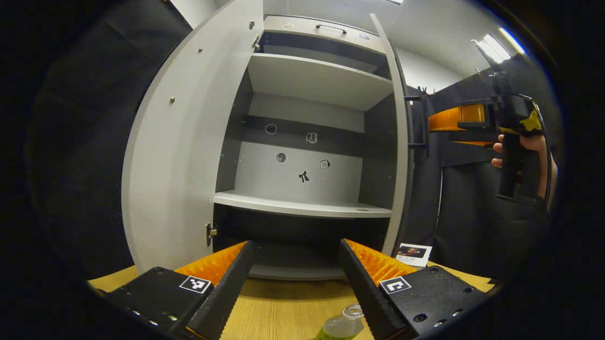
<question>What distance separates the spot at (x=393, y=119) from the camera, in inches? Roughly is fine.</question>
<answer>19 inches</answer>
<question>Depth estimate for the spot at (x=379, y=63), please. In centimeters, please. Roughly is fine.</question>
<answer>52 centimeters</answer>
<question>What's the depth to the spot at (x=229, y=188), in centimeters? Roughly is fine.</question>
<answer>55 centimeters</answer>
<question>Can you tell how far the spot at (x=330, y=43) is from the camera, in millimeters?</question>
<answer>474 millimeters</answer>
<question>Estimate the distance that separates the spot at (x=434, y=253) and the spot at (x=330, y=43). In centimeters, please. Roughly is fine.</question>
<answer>168 centimeters</answer>
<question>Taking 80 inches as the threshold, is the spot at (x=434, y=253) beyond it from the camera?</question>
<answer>No</answer>
